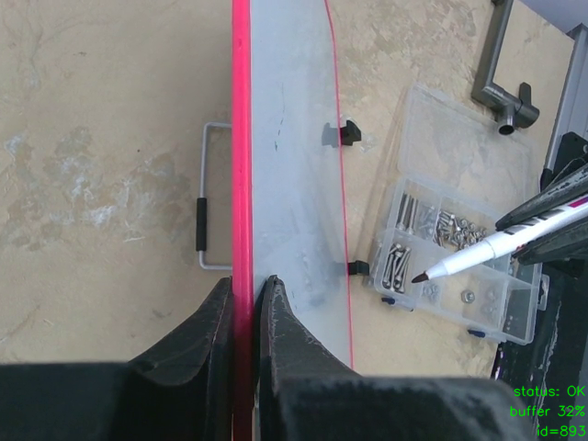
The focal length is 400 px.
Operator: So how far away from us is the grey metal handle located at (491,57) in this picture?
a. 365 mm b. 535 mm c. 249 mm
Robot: b. 535 mm
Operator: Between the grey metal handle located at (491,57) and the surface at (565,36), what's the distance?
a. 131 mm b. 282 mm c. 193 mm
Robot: c. 193 mm
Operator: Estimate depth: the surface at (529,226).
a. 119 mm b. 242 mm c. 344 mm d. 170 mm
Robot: d. 170 mm
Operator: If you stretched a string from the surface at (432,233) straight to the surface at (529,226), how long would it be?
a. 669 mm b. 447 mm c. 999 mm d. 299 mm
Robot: d. 299 mm
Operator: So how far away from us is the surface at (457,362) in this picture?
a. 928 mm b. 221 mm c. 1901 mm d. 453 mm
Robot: d. 453 mm
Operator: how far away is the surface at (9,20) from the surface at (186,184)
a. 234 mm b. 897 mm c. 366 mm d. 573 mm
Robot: a. 234 mm
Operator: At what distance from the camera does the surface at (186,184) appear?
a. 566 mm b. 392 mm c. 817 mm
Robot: b. 392 mm
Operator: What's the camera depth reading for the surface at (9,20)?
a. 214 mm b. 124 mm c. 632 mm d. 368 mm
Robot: d. 368 mm
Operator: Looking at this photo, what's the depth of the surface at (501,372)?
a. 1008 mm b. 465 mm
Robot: b. 465 mm
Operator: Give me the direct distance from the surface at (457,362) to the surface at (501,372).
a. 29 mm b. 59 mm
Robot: b. 59 mm
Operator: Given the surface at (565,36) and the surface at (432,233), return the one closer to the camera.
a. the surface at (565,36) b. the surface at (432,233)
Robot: b. the surface at (432,233)
